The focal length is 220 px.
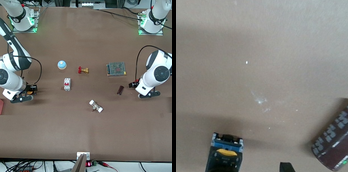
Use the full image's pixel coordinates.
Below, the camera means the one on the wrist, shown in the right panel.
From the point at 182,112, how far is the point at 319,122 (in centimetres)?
13.1

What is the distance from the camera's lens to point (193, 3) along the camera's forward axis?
174 mm

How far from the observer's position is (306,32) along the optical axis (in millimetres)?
191

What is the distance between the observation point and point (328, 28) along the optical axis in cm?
19.2

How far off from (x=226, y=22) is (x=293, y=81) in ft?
0.259

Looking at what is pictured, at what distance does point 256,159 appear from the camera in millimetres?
222

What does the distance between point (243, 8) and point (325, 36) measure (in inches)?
2.87

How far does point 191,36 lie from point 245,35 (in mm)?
46

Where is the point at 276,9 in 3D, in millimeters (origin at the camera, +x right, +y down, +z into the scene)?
(11, -63, 183)

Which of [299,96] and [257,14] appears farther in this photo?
[299,96]

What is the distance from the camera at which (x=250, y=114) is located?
207 mm

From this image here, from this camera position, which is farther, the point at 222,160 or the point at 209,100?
the point at 209,100

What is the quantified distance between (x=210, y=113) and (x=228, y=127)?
0.88 inches

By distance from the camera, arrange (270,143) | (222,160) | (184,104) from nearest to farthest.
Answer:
1. (222,160)
2. (184,104)
3. (270,143)

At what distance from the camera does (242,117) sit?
0.680ft

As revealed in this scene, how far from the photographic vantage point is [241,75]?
0.641ft

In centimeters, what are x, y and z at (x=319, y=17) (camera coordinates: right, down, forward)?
(4.7, -5.7, 18.9)

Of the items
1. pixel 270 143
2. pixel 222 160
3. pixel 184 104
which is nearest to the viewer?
pixel 222 160

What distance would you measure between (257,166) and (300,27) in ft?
0.462

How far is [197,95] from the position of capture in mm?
196

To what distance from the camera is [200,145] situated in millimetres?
211

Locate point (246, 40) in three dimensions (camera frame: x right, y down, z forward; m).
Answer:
(-0.014, -0.039, 0.187)

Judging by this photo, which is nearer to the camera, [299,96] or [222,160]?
[222,160]
